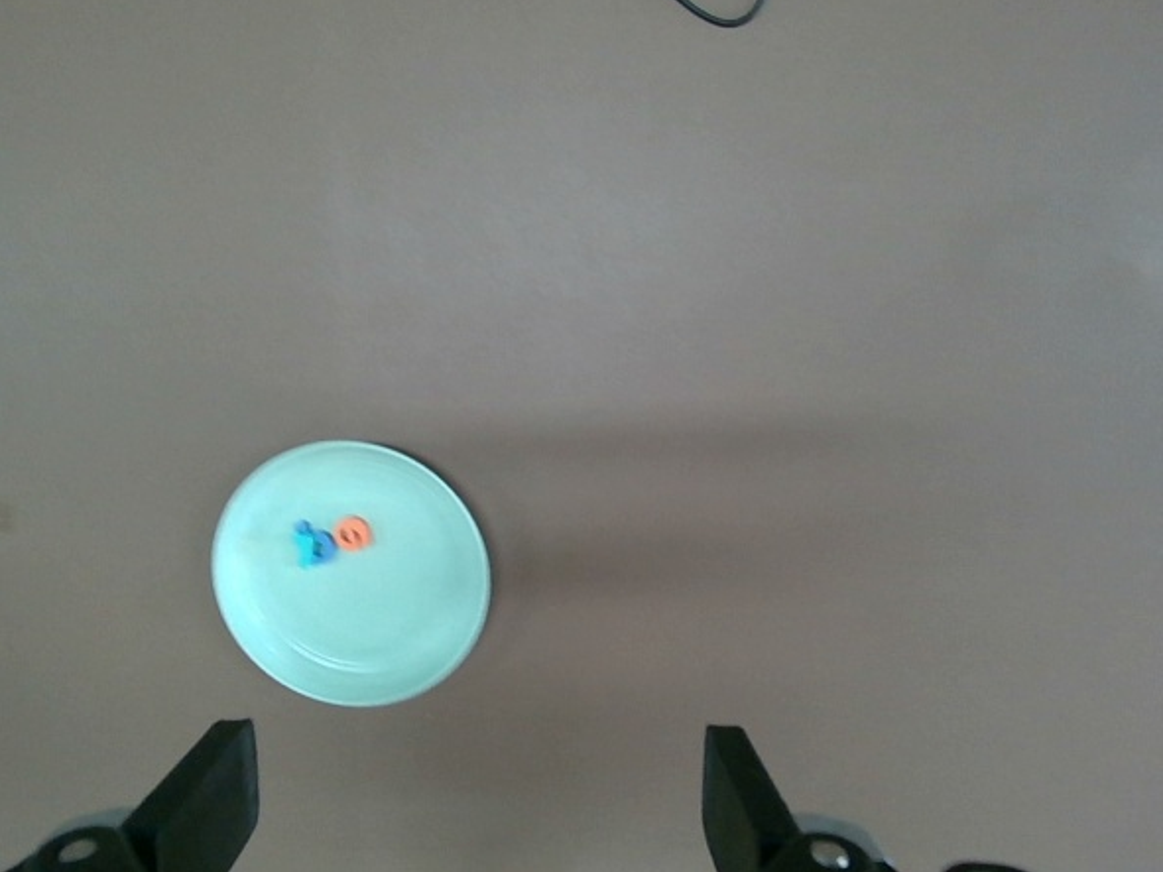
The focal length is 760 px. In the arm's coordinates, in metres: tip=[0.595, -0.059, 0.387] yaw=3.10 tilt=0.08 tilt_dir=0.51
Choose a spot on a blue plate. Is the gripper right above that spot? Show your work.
Blue plate: at (368, 626)
Where the gripper would land: (554, 465)
Offset right in the picture ≈ -0.139 m
Offset up in the picture ≈ -0.121 m
Picture right, in the arm's axes = (cos(yaw), sin(yaw)) = (cos(3.10), sin(3.10)) = (-0.999, 0.042)
Picture up, in the arm's axes = (-sin(yaw), cos(yaw)) = (-0.042, -0.999)
Move = offset right · picture right + offset up · picture up = -0.139 · (-0.999, 0.042) + (-0.121) · (-0.042, -0.999) = (0.144, 0.115) m
Goal = tip + move = (0.595, -0.059) + (0.144, 0.115) = (0.739, 0.056) m
Length of the move = √(0.144² + 0.115²) = 0.184 m
Lined up (within 0.02 m)? 0.184 ≥ 0.02, so no
